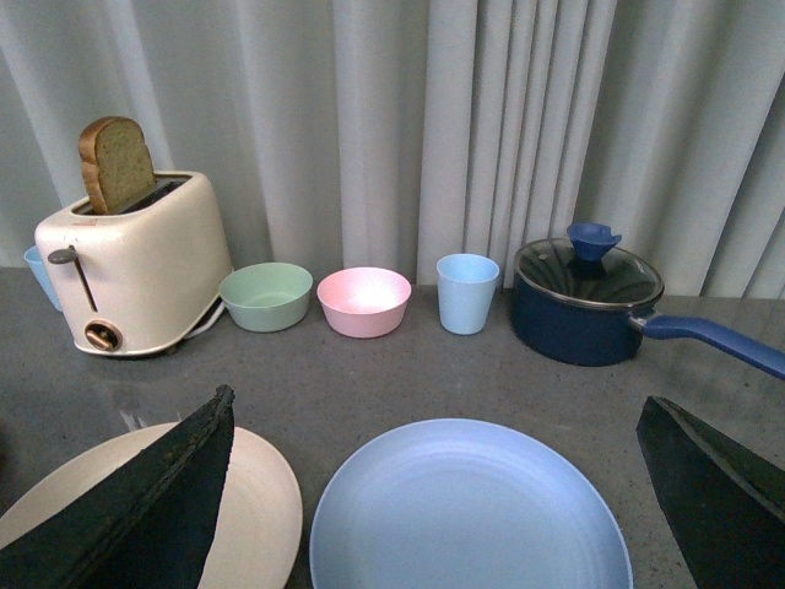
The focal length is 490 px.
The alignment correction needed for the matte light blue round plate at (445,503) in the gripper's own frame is 3.3 centimetres right and 26.2 centimetres down.
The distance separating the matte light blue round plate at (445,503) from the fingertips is 31.9 centimetres.
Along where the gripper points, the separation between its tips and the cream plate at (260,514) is 16.1 centimetres.
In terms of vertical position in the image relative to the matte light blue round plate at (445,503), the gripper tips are further up.
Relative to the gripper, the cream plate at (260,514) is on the left.
